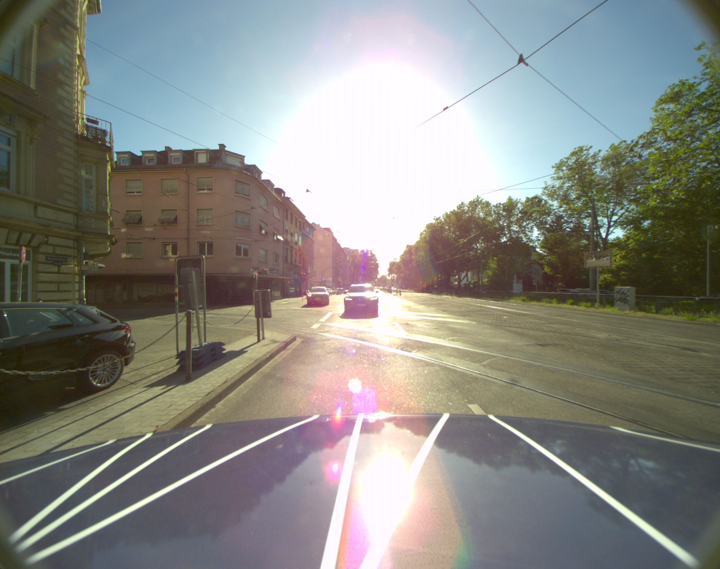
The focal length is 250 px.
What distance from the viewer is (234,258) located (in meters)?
24.5

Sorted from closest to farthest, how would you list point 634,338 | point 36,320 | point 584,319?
point 36,320 < point 634,338 < point 584,319

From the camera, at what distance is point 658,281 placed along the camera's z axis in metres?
20.9

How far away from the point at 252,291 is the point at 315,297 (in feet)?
31.6

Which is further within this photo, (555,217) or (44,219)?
(555,217)

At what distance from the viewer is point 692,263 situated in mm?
34399

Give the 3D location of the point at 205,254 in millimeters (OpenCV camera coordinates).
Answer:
(-14892, -3124, 24108)

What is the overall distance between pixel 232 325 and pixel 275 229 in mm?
23710

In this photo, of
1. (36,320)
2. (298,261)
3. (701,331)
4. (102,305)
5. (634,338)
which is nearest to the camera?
(36,320)

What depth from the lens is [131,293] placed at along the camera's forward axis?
24676 millimetres

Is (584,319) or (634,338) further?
(584,319)

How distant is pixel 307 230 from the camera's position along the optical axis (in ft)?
160

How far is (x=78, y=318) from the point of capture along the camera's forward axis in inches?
156

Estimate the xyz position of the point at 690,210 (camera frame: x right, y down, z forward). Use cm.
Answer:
(2247, -526, 1725)

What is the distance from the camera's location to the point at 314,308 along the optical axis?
60.6ft

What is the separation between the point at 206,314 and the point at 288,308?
535 cm

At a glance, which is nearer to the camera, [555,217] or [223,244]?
[223,244]

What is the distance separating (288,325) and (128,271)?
24247 mm

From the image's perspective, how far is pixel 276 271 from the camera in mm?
29036

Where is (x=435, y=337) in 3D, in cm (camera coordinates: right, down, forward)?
(238, 163, 816)

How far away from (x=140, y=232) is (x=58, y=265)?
60.1 feet

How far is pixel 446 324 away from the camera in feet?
35.5

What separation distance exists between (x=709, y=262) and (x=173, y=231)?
6406 centimetres
